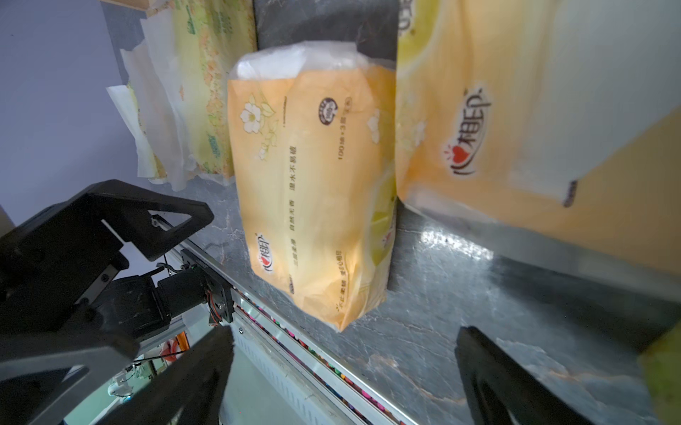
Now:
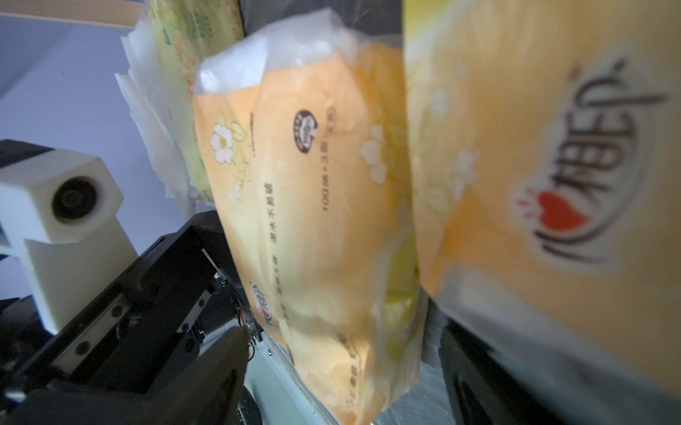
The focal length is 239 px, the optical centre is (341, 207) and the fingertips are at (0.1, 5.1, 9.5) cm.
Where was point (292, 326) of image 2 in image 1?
[299, 255]
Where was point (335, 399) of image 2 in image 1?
[326, 310]
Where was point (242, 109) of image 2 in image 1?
[273, 93]
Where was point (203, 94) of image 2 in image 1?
[237, 79]
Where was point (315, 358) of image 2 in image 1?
[312, 282]
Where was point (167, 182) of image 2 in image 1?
[160, 156]
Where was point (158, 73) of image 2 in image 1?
[174, 55]
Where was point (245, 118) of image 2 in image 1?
[277, 100]
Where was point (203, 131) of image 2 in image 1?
[234, 107]
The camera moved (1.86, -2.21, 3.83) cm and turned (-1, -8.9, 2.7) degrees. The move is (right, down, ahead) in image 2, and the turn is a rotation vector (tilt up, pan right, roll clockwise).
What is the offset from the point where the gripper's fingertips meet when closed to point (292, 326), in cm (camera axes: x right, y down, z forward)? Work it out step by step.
Match in image 1: (299, 255)
Lens distortion: small
Without the rotation = (299, 255) rotated by (1, 8.9, -2.7) degrees = (339, 251)
Disparity in y = 251 - 326 = -75 px
Pixels from centre = 251 - 207 = 44 px
Depth = (focal length · move down - pixels from centre · move ahead) / disparity = (239 · (-2.21) - 44 · 3.83) / (-75) = (-528.19 - 168.52) / (-75) = -696.71 / (-75) = 9.3 cm
Right of the camera ≈ -1.9 cm
Down from the camera ≈ 4.3 cm
Offset = (right, down, depth) - fingertips = (-1.9, 4.3, 9.3) - (0.1, 5.1, 9.5) = (-2.0, -0.8, -0.2) cm
Between the fingers? yes
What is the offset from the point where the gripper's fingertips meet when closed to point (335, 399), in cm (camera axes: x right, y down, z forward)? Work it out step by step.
Match in image 1: (326, 310)
Lens distortion: small
Without the rotation = (326, 310) rotated by (1, 8.9, -2.7) degrees = (368, 305)
Disparity in y = 305 - 399 = -94 px
Pixels from centre = 305 - 207 = 98 px
Depth = (focal length · move down - pixels from centre · move ahead) / disparity = (239 · (-2.21) - 98 · 3.83) / (-94) = (-528.19 - 375.34) / (-94) = -903.53 / (-94) = 9.6 cm
Right of the camera ≈ -0.2 cm
Down from the camera ≈ 7.2 cm
Offset = (right, down, depth) - fingertips = (-0.2, 7.2, 9.6) - (0.1, 5.1, 9.5) = (-0.3, 2.1, 0.1) cm
Between the fingers? no
